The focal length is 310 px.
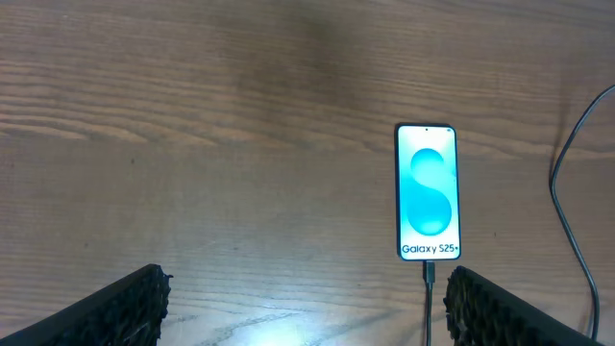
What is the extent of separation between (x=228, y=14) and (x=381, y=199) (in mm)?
280

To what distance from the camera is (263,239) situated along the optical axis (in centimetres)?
34.0

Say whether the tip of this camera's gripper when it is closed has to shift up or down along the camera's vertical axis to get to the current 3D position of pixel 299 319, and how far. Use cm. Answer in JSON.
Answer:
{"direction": "down", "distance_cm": 12.4}

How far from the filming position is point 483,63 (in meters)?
0.402

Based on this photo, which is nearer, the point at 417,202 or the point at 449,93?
the point at 417,202

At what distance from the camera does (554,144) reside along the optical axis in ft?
1.321

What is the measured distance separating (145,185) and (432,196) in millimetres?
319

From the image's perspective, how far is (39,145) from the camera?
319 mm

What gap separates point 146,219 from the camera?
326mm

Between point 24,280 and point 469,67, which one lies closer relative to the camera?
point 24,280

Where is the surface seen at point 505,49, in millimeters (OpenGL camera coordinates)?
(260, 164, -409)

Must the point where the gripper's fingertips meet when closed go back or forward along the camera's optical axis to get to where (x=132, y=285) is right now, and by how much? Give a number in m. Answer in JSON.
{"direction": "back", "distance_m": 0.017}

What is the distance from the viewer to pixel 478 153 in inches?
15.20

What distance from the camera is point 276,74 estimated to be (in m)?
0.362

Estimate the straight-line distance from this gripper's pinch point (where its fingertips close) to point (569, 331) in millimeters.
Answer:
62

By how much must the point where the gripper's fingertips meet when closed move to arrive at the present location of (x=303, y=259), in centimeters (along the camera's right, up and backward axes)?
(-0.6, -6.1, -24.8)

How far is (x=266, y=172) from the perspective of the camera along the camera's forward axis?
348mm

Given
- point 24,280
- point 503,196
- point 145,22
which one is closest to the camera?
point 24,280

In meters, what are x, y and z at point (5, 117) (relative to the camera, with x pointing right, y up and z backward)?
(-0.313, 0.057, -0.318)

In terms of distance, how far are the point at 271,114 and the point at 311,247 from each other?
15.6 cm

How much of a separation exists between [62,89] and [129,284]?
35.2 centimetres

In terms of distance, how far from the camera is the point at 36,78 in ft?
1.069

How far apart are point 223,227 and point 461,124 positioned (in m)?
0.311

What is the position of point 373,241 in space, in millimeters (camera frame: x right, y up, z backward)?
(72, -78, -356)

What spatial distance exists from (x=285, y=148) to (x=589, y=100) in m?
0.417

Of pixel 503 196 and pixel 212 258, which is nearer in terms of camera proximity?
pixel 212 258

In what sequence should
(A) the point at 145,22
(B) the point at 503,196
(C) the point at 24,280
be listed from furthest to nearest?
1. (B) the point at 503,196
2. (A) the point at 145,22
3. (C) the point at 24,280
